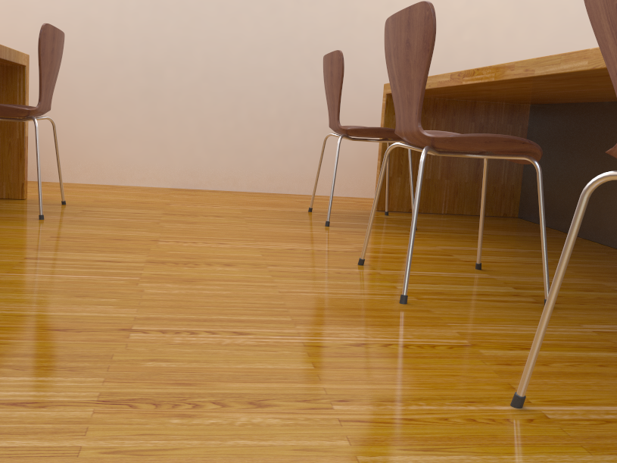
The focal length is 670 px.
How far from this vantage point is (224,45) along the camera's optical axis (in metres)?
3.56

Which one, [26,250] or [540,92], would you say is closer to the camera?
[26,250]

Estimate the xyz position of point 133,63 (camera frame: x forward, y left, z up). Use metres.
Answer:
(3.50, 0.93, 0.89)

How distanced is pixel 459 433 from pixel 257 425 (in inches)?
10.6

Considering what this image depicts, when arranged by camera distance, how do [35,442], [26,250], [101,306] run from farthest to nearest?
[26,250], [101,306], [35,442]

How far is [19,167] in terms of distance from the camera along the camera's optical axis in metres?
2.77

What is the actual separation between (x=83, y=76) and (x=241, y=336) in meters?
2.66

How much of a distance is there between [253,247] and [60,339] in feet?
3.29

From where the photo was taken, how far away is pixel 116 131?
11.6 feet

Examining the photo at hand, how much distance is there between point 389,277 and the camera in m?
1.83

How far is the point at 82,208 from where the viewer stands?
2670mm

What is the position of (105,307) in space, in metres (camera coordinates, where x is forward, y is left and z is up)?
(1.36, 0.41, -0.15)

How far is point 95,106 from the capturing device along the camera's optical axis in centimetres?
350

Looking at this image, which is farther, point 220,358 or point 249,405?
point 220,358

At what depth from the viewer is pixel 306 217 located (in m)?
2.88

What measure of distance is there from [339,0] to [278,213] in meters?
1.39

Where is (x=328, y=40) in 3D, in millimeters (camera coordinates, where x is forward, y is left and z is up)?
(3647, -112, 1044)

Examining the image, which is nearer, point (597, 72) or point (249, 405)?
point (249, 405)

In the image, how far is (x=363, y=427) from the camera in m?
0.91

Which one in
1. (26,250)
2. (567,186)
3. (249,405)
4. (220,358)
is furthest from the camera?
(567,186)

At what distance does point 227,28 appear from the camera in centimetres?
355

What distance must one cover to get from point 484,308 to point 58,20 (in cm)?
280

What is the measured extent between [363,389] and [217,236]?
1299 mm
